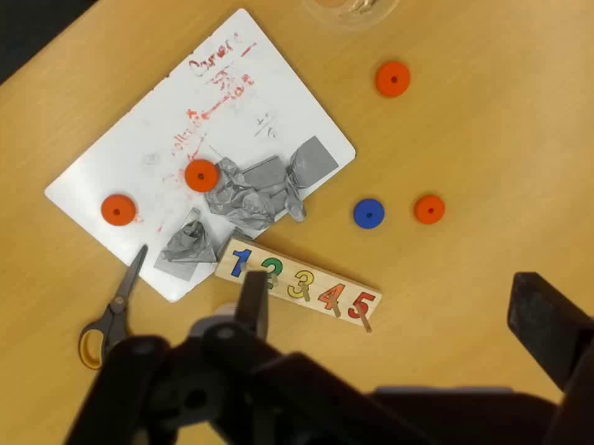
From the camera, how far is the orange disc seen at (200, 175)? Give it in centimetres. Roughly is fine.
52 cm

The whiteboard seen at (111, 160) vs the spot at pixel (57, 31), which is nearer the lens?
The whiteboard seen at (111, 160)

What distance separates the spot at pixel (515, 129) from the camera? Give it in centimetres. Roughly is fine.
53 cm

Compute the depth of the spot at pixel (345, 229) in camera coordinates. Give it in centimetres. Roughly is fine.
57 cm

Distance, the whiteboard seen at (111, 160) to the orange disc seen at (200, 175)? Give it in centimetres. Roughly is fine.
10 cm

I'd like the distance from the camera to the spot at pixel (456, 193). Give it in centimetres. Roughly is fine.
56 cm

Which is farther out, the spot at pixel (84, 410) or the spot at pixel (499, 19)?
The spot at pixel (499, 19)

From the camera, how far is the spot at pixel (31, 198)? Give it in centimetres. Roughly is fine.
53 cm

